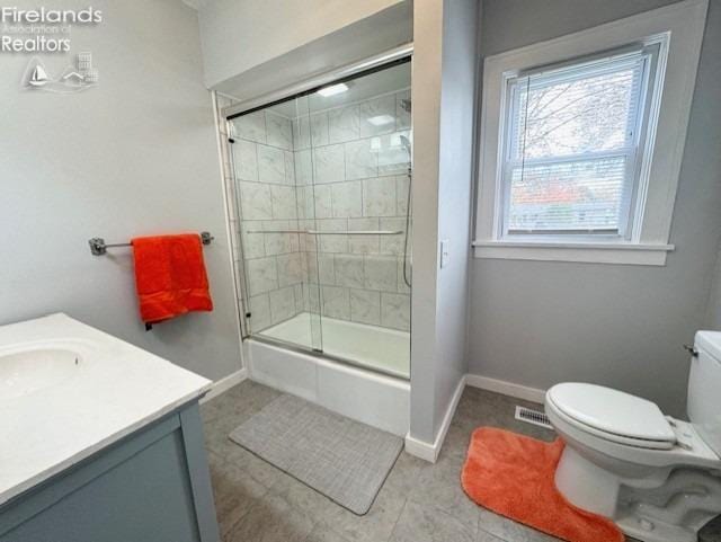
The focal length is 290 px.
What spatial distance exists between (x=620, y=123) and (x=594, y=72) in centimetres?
30

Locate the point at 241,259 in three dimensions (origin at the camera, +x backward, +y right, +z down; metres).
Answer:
(-2.15, -0.88, -0.08)

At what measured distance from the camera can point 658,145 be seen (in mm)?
1377

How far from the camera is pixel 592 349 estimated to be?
1.65m

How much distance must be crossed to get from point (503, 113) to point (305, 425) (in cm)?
215

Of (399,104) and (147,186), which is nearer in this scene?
(147,186)

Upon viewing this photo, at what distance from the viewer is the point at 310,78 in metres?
1.59

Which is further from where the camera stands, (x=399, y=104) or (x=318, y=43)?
(x=399, y=104)

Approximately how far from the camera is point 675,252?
1.40 m

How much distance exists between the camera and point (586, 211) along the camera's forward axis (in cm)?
162

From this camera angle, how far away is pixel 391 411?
158 centimetres

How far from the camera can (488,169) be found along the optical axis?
1755mm

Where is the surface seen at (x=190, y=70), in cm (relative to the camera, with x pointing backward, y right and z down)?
(-175, -103, -121)

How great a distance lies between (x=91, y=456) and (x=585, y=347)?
2.13 metres

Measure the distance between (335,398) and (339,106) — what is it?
2.10 m

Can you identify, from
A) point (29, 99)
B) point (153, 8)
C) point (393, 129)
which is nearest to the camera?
point (29, 99)

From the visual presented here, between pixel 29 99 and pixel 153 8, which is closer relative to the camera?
pixel 29 99

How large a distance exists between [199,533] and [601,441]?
4.39 feet

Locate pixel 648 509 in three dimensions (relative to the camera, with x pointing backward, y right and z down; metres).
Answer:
(-1.11, 1.10, 0.92)

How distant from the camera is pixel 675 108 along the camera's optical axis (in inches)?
51.8

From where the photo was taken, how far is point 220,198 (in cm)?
196

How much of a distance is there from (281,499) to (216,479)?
354 millimetres

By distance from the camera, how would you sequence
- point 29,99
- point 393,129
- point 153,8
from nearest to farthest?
point 29,99
point 153,8
point 393,129
